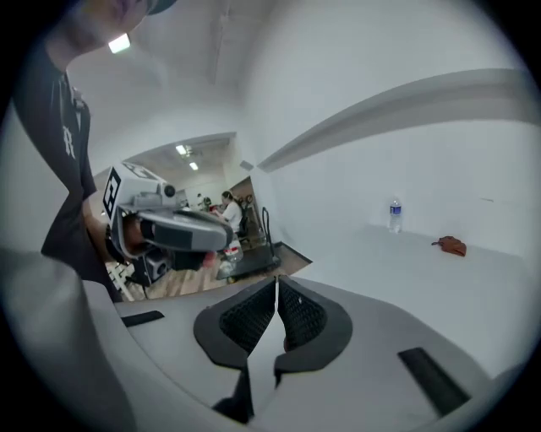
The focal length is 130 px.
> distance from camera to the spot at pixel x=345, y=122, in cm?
The camera is 58.3 centimetres from the spot at pixel x=345, y=122.
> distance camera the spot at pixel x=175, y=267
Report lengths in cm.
That's 13.3 centimetres.
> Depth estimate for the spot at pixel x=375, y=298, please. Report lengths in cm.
About 27.3 centimetres from the camera.
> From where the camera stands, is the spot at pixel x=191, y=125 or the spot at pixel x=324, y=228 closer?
I'd say the spot at pixel x=324, y=228.
